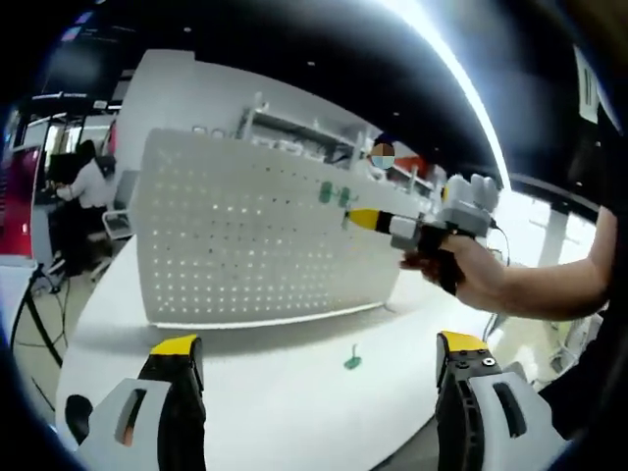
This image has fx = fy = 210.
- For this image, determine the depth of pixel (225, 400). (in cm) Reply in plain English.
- I'd estimate 22.6 centimeters.
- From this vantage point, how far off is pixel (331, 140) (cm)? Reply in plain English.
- Somewhere near 271.0 centimeters.
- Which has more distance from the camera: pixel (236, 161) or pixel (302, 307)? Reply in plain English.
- Pixel (302, 307) is further.
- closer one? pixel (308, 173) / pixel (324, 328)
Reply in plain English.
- pixel (308, 173)
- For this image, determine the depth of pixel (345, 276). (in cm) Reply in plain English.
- It's about 52.6 centimeters away.
